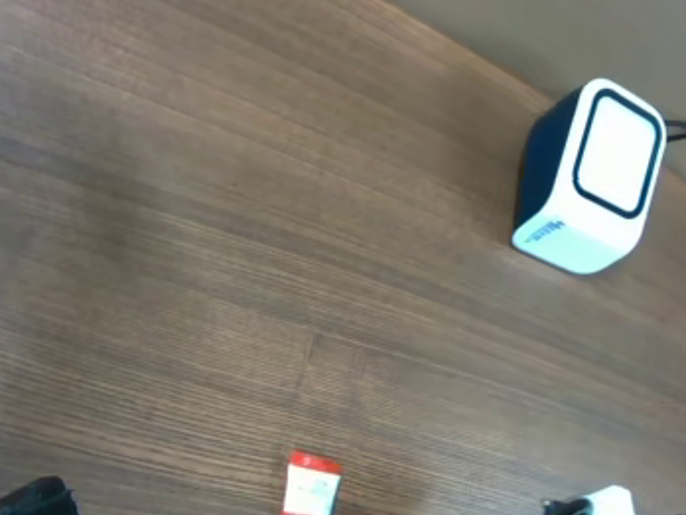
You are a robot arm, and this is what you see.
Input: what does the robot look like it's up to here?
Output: it seems to be handling small items near a boxy device, though the exact task isn't clear.
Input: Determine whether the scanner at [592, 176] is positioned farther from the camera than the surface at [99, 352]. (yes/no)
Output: Yes.
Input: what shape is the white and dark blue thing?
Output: it's a boxy shape with rounded corners.
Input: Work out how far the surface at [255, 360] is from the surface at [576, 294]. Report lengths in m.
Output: 0.271 meters.
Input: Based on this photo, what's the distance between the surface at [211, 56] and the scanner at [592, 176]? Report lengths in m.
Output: 0.274 meters.
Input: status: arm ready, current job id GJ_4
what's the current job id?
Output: GJ_4
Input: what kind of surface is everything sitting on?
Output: a brown wood-grain surface
